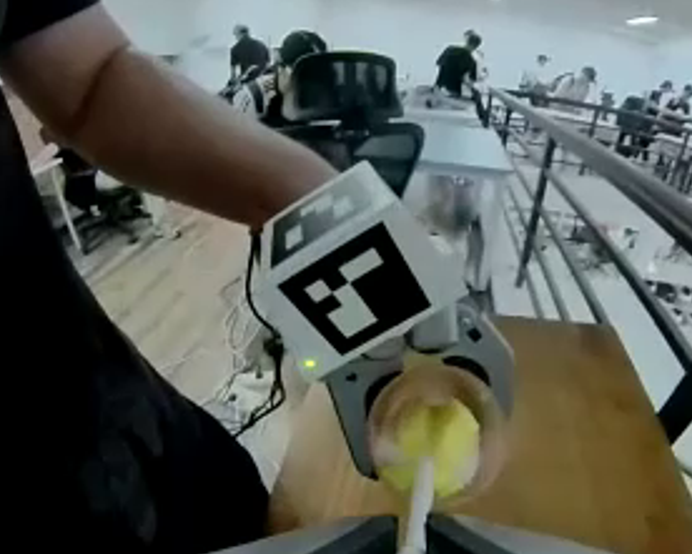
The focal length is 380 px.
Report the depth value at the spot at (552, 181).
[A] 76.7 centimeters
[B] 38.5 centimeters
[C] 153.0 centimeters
[C] 153.0 centimeters
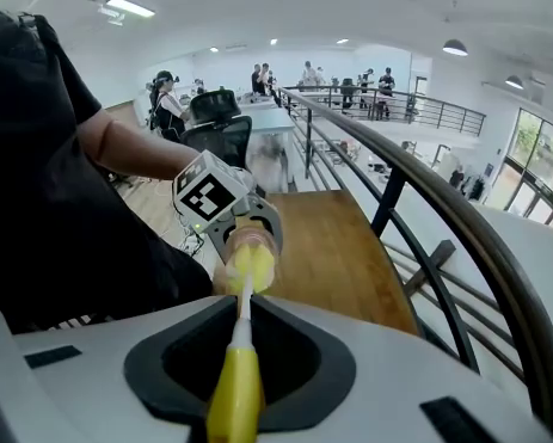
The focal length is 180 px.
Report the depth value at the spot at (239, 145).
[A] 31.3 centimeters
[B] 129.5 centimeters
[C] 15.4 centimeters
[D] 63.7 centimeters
[B] 129.5 centimeters
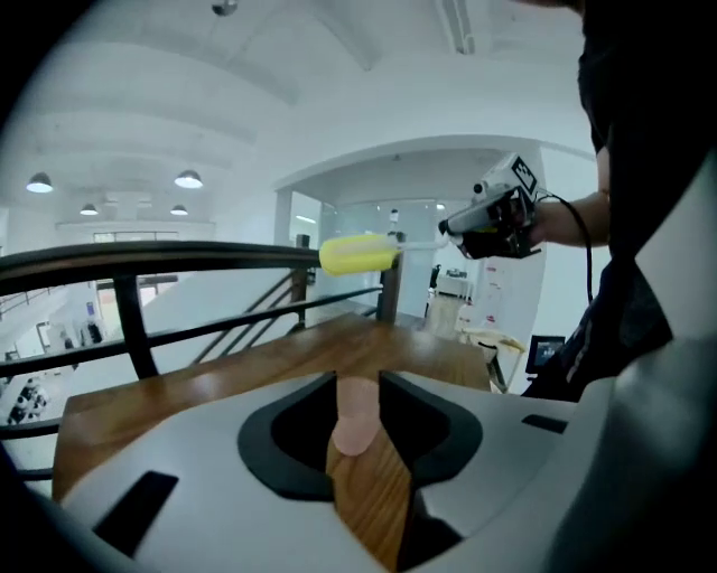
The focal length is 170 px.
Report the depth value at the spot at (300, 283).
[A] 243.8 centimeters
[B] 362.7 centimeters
[A] 243.8 centimeters
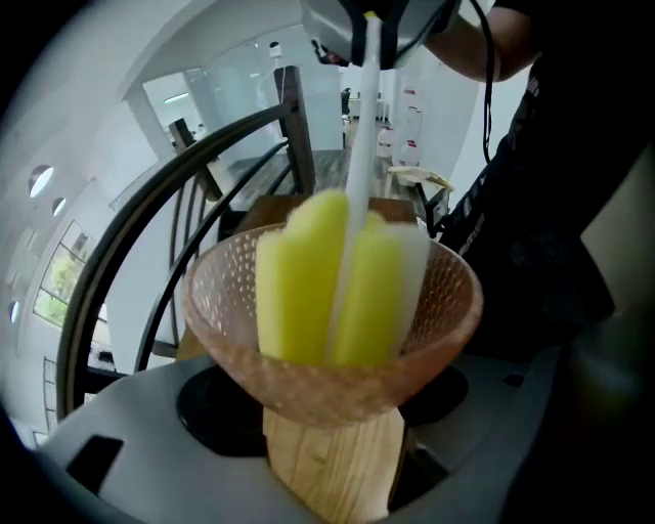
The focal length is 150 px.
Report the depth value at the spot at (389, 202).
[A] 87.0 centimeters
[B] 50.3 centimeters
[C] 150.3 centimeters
[B] 50.3 centimeters
